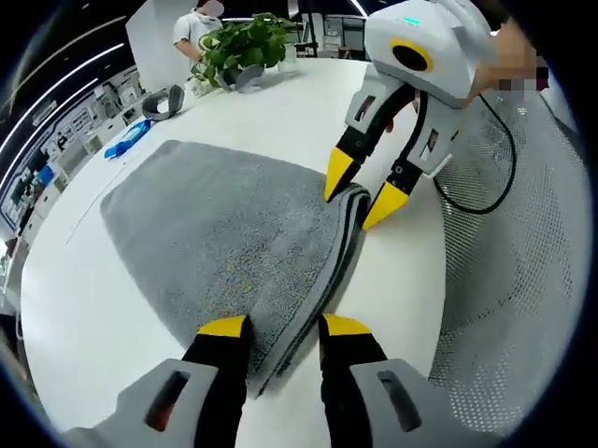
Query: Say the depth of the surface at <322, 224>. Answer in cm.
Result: 16.0 centimetres
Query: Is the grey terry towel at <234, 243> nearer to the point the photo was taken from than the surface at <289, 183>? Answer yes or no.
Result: Yes
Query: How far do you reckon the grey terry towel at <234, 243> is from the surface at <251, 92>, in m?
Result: 0.526 metres
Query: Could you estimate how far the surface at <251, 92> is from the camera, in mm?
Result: 478 millimetres
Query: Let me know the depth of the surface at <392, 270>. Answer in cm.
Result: 13.9 centimetres
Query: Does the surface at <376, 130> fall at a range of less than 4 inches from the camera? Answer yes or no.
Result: No
